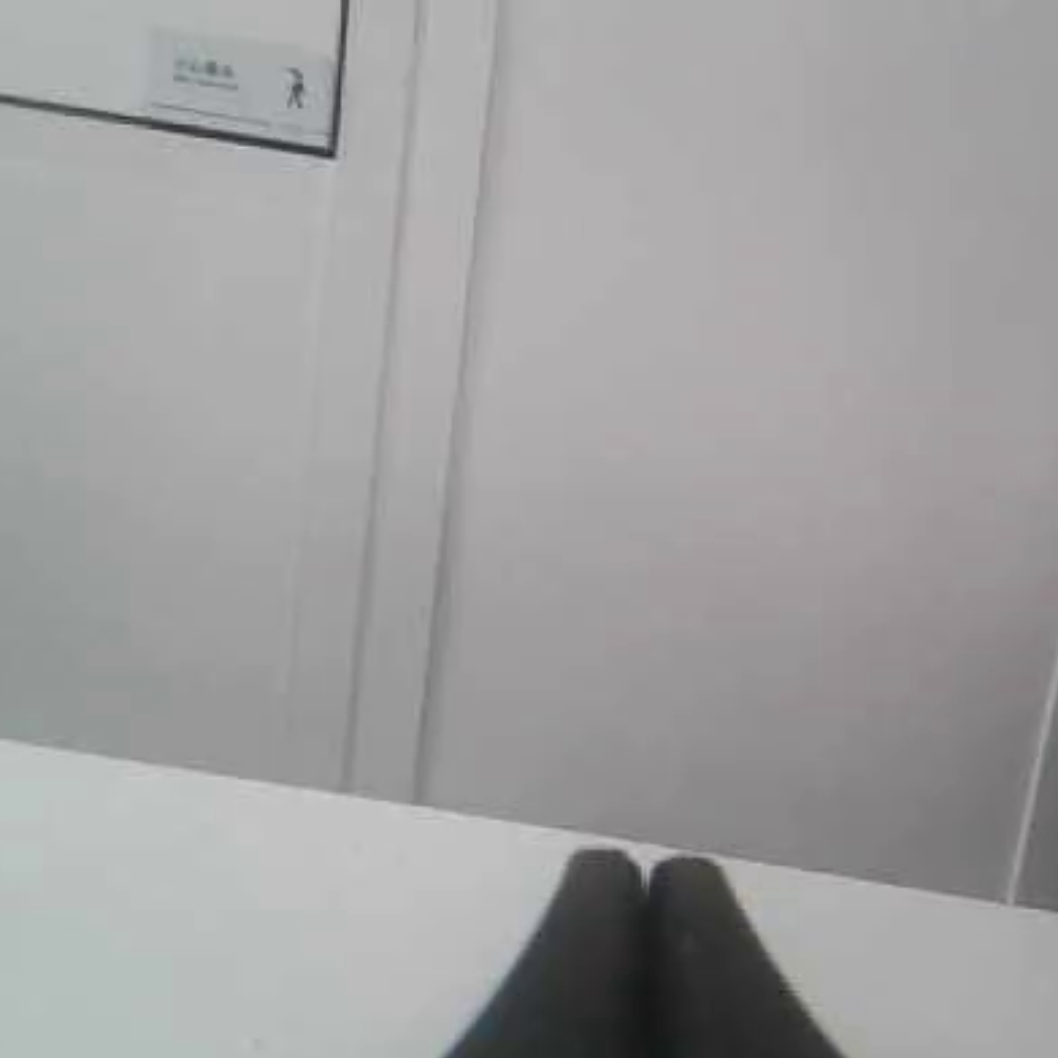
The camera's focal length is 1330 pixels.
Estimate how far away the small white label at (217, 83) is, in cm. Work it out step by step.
Actual span ≈ 13.7 cm
Opposite edges: (149, 74), (331, 100)
Span in the image = √((331 - 149)² + (100 - 74)²) = 184 px
Distance from the camera = focal length × actual span / span in the image = 1330 × 13.7 / 184 = 99.0 cm
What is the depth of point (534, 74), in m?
1.005
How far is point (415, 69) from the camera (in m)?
1.008
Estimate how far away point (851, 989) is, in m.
0.635
